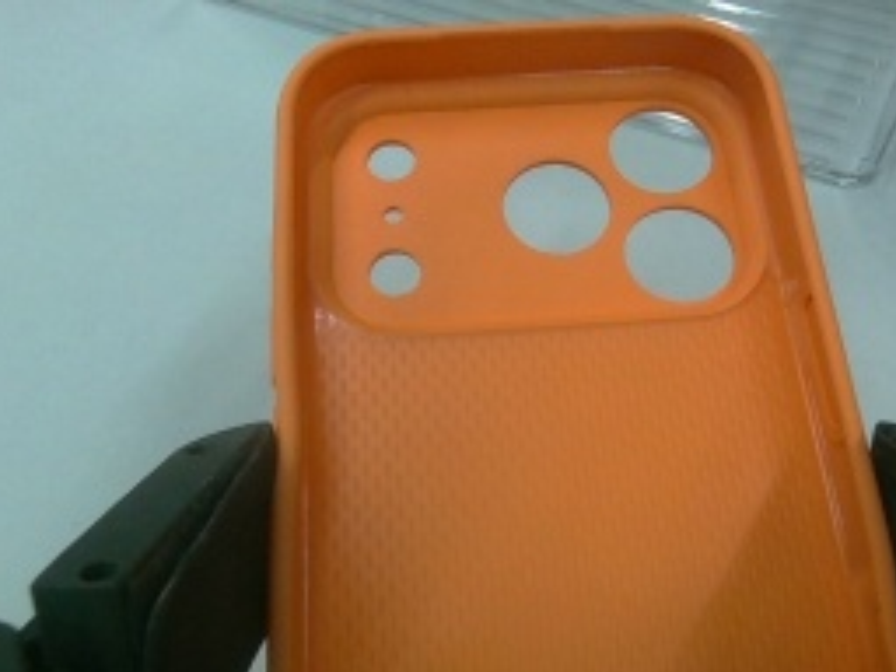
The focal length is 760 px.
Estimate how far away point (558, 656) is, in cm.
8.6
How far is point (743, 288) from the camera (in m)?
0.100
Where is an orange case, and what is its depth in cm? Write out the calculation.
Location: (586, 635)
Opposite edges: (281, 428), (859, 428)
Size in the image = 859 - 281 = 578 px
True size: about 6.8 cm
Depth = focal length * true size / size in the image = 760 * 6.8 / 578 = 8.9 cm
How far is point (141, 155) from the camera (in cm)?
23.1
